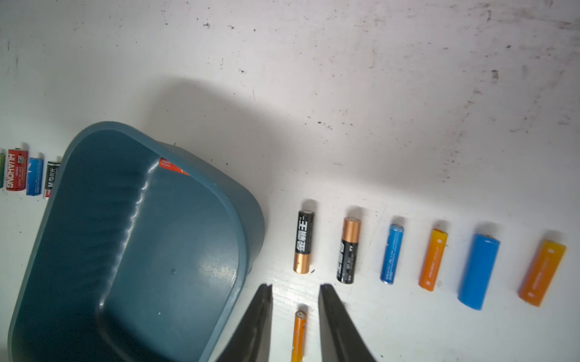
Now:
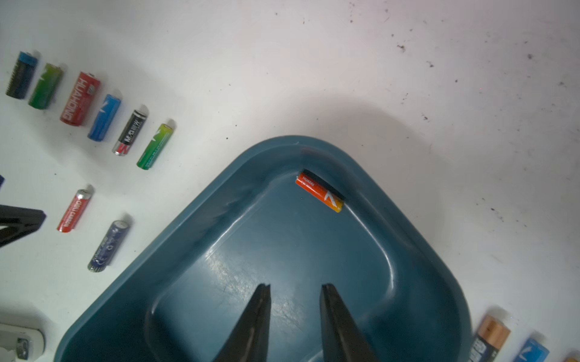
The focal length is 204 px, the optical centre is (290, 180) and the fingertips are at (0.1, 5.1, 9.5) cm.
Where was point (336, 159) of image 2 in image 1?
[114, 130]
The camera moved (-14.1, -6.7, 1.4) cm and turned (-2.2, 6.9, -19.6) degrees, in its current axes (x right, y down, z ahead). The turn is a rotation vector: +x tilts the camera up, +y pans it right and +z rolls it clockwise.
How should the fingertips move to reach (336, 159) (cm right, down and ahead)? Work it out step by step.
In image 1: (114, 130)
Lens distortion: small
With the camera's turn undone = (114, 130) rotated by (2.2, -6.9, 19.6) degrees = (96, 47)
Parallax in x = 96 − 336 = -240 px
Pixels from centre = 96 − 290 = -194 px
Depth = (focal length × move right − pixels from centre × move ahead) ÷ parallax = (204 × (-14.1) − (-194) × 1.4) ÷ (-240) = (-2876.4 − (-271.6)) ÷ (-240) = -2604.8 ÷ (-240) = 10.9 cm
Right of the camera = (x − centre x) × depth ÷ focal length = (336 − 290) × 10.9 ÷ 204 = 2.5 cm
Down from the camera = (y − centre y) × depth ÷ focal length = (159 − 180) × 10.9 ÷ 204 = -1.1 cm
Offset = (right, down, depth) − fingertips = (2.5, -1.1, 10.9) − (0.1, 5.1, 9.5) = (2.4, -6.2, 1.4) cm
Would closing now pinch that exact spot? no
